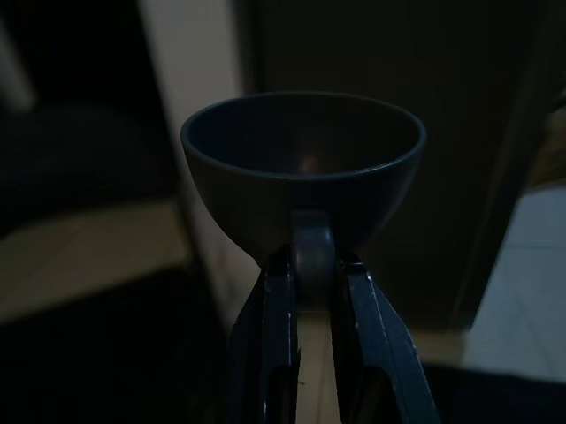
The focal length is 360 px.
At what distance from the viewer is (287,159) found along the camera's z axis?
0.641ft

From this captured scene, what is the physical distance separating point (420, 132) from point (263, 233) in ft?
0.230

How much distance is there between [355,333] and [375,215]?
0.182 feet

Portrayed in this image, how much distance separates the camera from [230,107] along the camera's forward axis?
0.573 feet

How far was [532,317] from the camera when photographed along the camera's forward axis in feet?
3.369

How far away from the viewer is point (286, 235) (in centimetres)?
11.4

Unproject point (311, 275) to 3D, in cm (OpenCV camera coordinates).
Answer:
(0.7, 1.6, 9.0)

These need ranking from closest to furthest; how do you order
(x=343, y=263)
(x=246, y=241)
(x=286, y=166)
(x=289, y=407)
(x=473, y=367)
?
(x=289, y=407)
(x=343, y=263)
(x=246, y=241)
(x=286, y=166)
(x=473, y=367)

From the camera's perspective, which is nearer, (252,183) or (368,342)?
(368,342)

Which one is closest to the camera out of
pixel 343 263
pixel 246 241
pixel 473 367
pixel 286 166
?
pixel 343 263

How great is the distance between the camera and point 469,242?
78.9cm

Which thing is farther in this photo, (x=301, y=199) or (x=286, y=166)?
(x=286, y=166)

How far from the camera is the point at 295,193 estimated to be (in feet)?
0.341

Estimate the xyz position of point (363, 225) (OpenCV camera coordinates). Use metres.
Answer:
(0.027, 0.004, 0.117)

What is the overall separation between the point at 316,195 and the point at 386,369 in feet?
0.175

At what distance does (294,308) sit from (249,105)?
0.130 metres

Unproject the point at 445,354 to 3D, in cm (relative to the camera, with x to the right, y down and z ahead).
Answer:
(44.5, 39.0, 96.3)

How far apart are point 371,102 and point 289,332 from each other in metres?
0.136

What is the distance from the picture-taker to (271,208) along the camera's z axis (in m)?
0.109

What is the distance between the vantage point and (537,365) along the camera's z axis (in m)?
0.912

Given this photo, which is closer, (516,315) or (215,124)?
(215,124)

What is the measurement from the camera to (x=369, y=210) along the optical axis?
11.4 centimetres

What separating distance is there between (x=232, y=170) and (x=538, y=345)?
116.7 cm
